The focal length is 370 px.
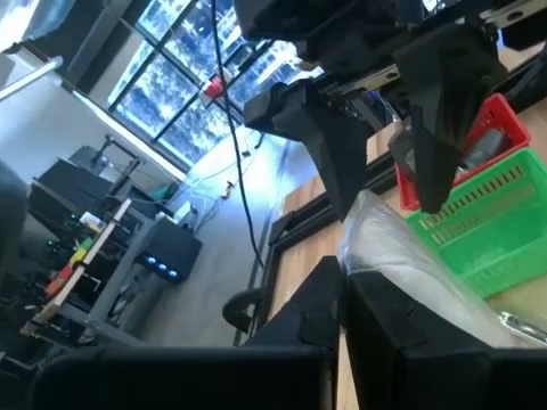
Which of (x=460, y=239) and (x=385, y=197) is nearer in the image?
(x=460, y=239)

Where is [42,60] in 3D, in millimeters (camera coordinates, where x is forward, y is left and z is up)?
(4551, 2651, 1670)

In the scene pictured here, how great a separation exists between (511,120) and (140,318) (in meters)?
3.899

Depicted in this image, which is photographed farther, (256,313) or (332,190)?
(256,313)

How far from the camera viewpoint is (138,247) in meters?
3.569

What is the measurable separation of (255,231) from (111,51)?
3.016 metres

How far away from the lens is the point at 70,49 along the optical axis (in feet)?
14.762

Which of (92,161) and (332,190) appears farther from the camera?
(92,161)

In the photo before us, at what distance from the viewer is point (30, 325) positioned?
3.228 meters

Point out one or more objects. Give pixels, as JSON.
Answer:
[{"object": "clear bag", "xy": [368, 253]}]

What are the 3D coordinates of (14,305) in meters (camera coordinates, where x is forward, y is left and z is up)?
(3.283, 2.148, -0.843)

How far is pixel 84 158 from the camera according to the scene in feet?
14.078

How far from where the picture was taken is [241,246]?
10.235ft

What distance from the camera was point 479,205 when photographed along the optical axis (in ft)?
1.245

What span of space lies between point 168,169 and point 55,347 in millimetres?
2562

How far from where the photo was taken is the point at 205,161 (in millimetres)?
5250

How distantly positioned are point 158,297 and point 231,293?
57.61 inches

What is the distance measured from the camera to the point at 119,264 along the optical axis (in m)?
3.515
